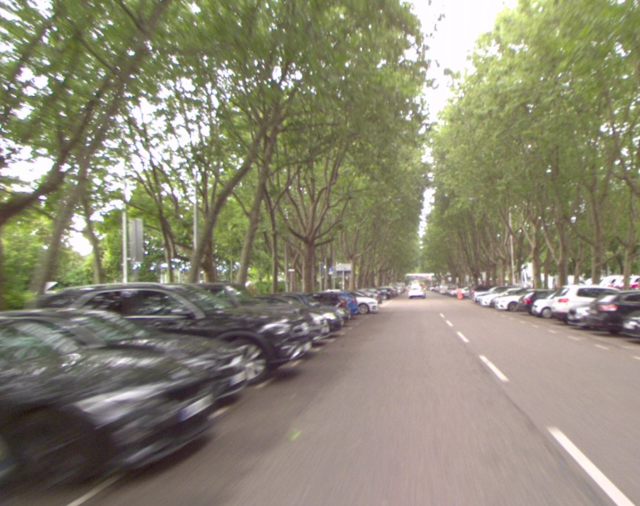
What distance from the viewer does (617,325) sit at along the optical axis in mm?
15210

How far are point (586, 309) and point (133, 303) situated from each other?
15000 millimetres

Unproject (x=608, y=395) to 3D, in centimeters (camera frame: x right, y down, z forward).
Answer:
(436, 213, 747)

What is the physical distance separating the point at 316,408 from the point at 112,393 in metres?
3.33

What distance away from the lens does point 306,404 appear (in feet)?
26.3

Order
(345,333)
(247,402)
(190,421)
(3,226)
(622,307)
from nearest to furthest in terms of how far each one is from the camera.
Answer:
1. (190,421)
2. (247,402)
3. (622,307)
4. (345,333)
5. (3,226)

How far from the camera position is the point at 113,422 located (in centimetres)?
461

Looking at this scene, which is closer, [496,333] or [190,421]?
[190,421]

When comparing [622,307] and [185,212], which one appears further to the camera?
[185,212]

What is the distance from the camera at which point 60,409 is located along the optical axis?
472 cm

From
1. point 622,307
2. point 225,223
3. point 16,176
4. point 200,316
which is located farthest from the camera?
point 225,223

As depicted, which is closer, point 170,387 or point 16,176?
point 170,387

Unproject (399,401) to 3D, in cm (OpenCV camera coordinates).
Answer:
(120, 214, 766)

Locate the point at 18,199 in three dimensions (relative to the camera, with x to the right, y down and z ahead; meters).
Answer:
(-12.08, -2.09, 25.74)

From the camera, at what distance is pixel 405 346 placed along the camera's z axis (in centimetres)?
1461

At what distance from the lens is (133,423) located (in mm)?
4810

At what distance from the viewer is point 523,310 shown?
27.7m

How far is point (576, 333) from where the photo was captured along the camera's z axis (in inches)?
692

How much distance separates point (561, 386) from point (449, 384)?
1.84 m

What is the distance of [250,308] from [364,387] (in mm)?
4401

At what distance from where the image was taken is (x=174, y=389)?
5.40m

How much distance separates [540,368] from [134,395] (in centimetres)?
799

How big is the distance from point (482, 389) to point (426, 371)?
2.26 metres
